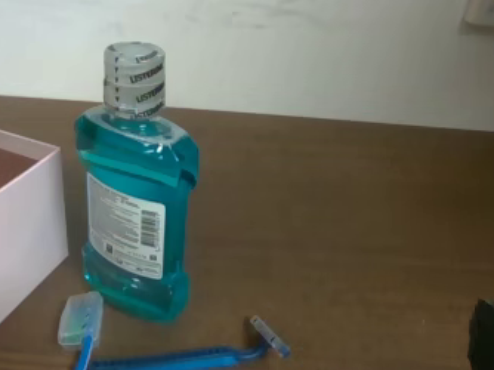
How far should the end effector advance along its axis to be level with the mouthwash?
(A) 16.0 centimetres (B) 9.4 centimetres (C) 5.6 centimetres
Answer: A
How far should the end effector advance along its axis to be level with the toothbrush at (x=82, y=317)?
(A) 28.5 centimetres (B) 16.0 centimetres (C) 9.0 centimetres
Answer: B
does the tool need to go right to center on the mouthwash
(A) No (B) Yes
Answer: A
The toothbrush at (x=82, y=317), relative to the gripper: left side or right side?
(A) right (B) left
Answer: B
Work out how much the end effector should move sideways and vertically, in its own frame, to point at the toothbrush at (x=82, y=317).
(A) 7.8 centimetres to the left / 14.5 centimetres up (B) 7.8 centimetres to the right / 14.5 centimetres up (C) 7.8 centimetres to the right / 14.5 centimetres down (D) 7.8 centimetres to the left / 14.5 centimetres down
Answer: D
